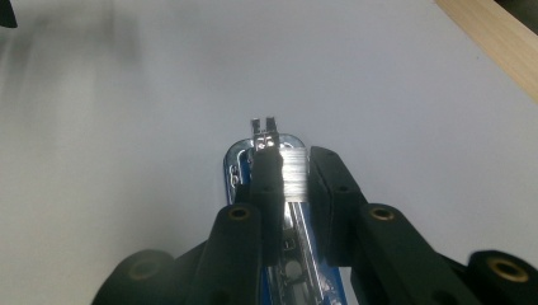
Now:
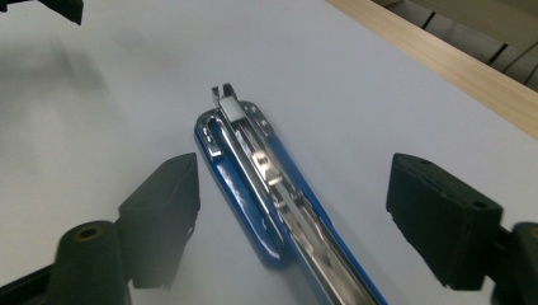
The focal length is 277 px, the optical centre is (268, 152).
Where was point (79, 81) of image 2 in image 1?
[118, 55]
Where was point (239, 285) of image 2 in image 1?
out of view
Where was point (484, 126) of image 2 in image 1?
out of view
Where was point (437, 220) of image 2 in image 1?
on the gripper
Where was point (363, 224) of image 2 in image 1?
out of view
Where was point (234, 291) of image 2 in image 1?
out of view
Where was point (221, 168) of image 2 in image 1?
hidden
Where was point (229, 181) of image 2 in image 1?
hidden
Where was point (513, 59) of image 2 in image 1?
out of view
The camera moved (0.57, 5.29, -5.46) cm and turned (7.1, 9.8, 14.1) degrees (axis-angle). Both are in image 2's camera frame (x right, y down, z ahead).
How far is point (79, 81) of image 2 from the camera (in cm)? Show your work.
Same point in image 1: (118, 55)
Lens distortion: small
With the camera's turn undone = (118, 55) rotated by (-7.1, -9.8, -14.1) degrees = (38, 131)
Parallax in y = 131 − 81 = 50 px
Pixels from centre = 131 − 152 = -21 px
Depth = (focal length × move down − pixels from centre × move ahead) ÷ parallax = (277 × 5.29 − (-21) × (-5.46)) ÷ 50 = (1465.33 − 114.66) ÷ 50 = 1350.67 ÷ 50 = 27.0 cm
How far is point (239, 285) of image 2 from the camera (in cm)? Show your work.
Same point in image 1: out of view, so can't triangulate
Estimated depth ≈ 15.9 cm
